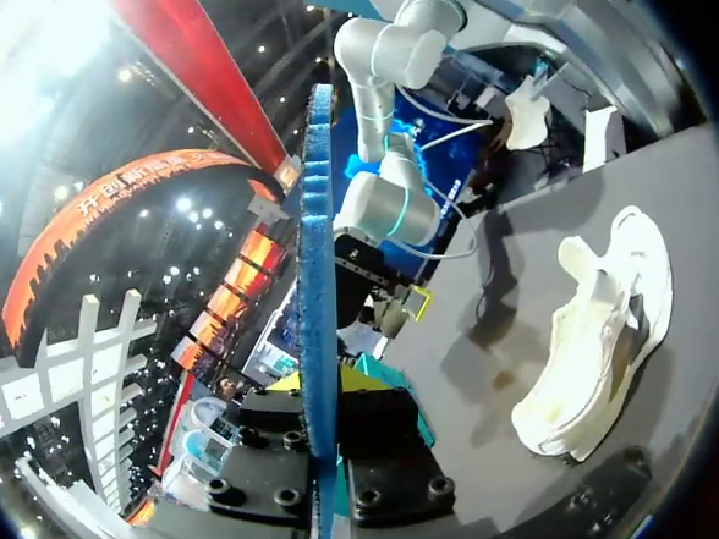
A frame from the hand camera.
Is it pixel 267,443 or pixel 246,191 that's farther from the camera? pixel 246,191
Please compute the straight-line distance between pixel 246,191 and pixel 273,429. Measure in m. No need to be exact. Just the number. 7.2
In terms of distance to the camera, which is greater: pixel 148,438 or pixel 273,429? pixel 148,438
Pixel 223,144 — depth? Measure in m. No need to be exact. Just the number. 4.8
